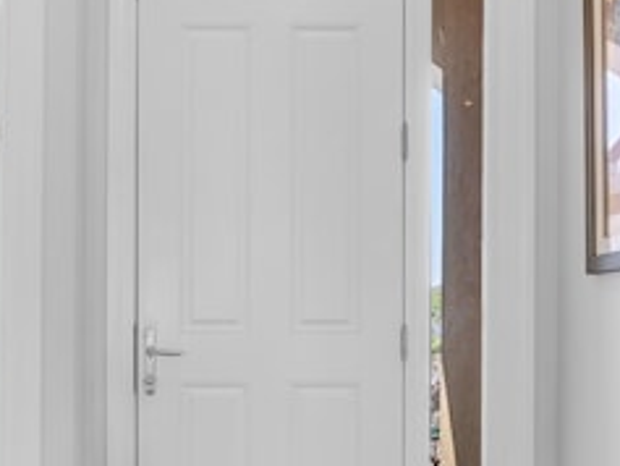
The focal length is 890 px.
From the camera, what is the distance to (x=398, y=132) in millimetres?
2858

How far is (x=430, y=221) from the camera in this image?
9.39 feet

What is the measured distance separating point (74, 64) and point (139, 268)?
64 cm

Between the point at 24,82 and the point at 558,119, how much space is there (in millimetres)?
1620

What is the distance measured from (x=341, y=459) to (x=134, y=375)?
2.31ft

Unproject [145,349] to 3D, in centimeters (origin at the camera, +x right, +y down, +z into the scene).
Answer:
(-52, 37, 273)

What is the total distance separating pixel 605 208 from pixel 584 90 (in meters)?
0.39

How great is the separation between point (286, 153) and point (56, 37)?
2.52 feet

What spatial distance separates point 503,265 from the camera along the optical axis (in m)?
2.83

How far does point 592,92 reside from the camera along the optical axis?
2.57 metres

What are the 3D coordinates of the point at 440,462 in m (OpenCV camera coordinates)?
(0.42, 0.73, 2.80)

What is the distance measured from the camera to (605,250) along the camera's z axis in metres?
2.43

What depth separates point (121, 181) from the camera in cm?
276

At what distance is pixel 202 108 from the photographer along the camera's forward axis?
283 cm

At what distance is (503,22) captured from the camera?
9.54ft

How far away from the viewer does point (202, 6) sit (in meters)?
2.86

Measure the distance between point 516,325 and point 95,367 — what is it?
1.33 meters

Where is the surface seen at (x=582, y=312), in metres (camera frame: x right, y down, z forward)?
(0.79, 0.24, 2.62)
